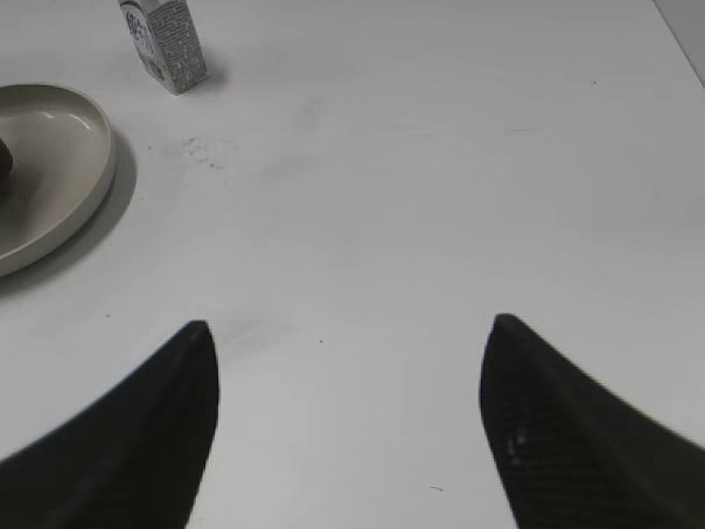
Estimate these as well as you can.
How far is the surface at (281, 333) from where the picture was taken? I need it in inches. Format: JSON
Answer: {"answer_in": 15.3}
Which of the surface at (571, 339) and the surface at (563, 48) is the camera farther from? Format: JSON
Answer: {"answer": "surface at (563, 48)"}
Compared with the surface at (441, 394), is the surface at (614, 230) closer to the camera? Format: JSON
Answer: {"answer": false}
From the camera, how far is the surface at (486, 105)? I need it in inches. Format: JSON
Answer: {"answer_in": 19.6}
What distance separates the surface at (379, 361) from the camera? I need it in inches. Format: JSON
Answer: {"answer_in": 14.6}
